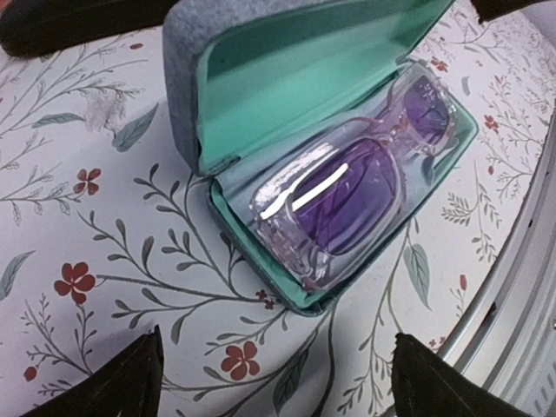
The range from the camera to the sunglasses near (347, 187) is 107 millimeters.
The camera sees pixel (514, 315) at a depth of 134 millimeters.
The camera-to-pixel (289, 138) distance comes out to 113 millimeters.
